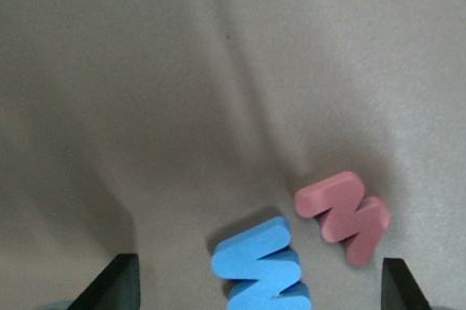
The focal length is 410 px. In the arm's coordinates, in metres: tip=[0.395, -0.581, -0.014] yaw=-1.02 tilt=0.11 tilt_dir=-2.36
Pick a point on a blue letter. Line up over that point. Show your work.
Blue letter: pixel (261, 273)
Going straight down, the gripper lands at: (261, 277)
Error right in the picture ~ 0.001 m
Error up in the picture ~ 0.011 m
Picture right, in the arm's axes = (cos(yaw), sin(yaw)) = (cos(-1.02), sin(-1.02)) = (0.523, -0.852)
Picture up, in the arm's axes = (-sin(yaw), cos(yaw)) = (0.852, 0.523)
Move = error right * picture right + error up * picture up = 0.001 * (0.523, -0.852) + 0.011 * (0.852, 0.523) = (0.010, 0.005) m
New position = tip + move = (0.395, -0.581) + (0.010, 0.005) = (0.405, -0.576) m
Distance to move = sqrt(0.010**2 + 0.005**2) = 0.011 m
Lined up already (within 0.02 m)? 0.011 < 0.02, so yes
